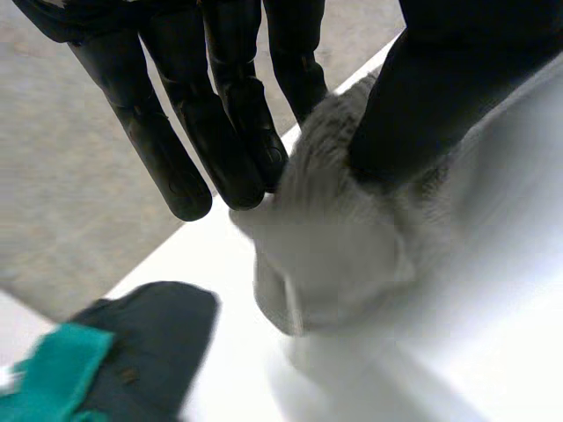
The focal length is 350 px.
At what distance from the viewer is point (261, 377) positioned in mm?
294

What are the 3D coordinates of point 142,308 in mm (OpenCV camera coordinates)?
(-152, 102, 373)

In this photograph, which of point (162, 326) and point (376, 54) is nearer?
point (162, 326)

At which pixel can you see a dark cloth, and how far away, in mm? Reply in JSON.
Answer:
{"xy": [150, 334], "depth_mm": 346}

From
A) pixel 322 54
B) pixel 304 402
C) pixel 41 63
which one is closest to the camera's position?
pixel 304 402

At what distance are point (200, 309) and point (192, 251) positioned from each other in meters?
0.210

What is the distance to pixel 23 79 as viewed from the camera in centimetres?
54.0

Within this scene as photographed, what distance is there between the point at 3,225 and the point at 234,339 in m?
0.488

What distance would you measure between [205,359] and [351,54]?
0.707m

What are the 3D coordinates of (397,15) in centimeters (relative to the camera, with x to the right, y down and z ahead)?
(27.1, -46.9, 80.8)

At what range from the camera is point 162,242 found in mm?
701

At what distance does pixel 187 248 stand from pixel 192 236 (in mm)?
37

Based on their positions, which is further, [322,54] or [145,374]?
[322,54]

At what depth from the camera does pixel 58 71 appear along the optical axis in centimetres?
55.6

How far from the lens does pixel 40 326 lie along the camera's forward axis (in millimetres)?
603

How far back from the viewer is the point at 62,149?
584 mm

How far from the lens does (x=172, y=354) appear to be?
0.335 metres

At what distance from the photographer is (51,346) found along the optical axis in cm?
32.9
